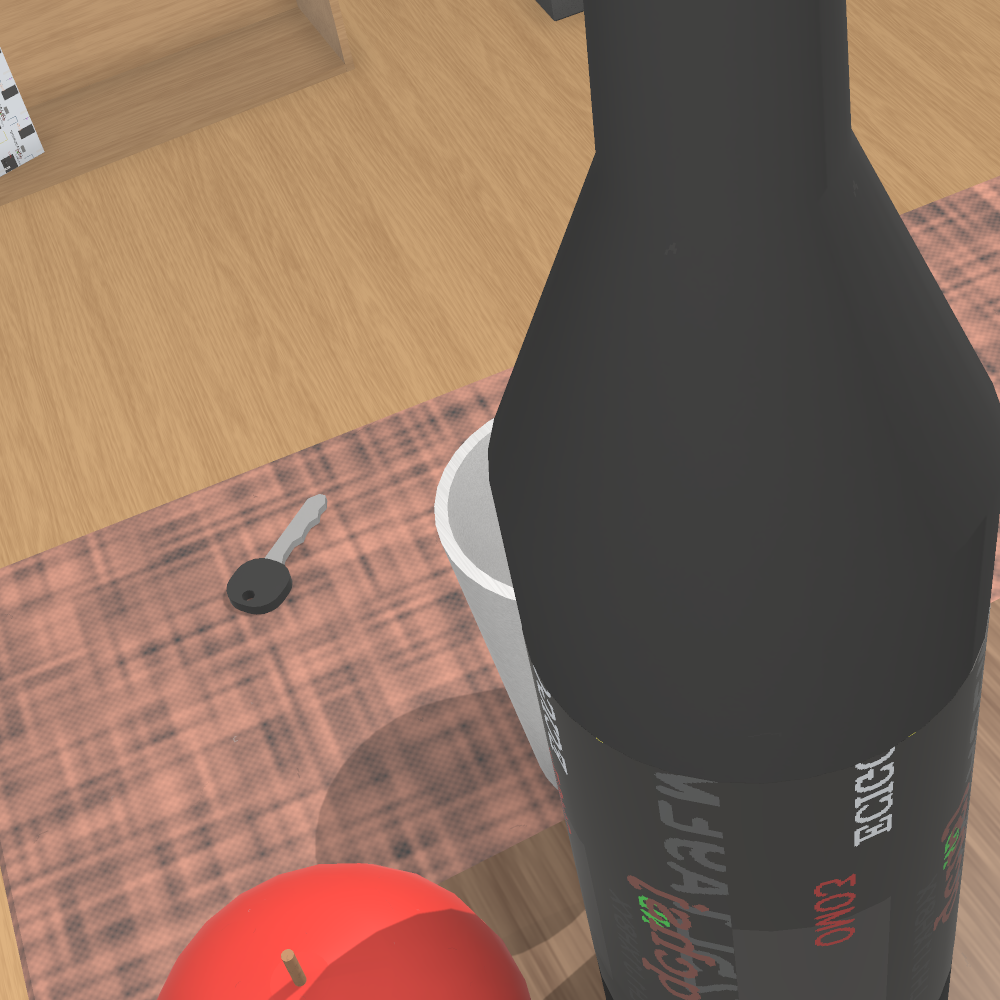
Q: What's the camera's distance to the key at (272,569)? (in metres) Tell me briefly.
A: The key at (272,569) sits 0.488 m from the camera.
Q: What's the camera's distance to point (783,839)? (in metres) Tell me briefly.
A: Point (783,839) lies at roughly 0.254 m from the camera.
Q: Of point (405,68) and point (664,894), which one is farther from the camera? Tell me briefly.
A: For point (664,894) versus point (405,68), the deeper object is point (405,68).
Q: Which one is more distant from the lens: point (855,91) or point (221,931)? Tell me briefly.
A: As for point (855,91) and point (221,931), the farther away is point (855,91).
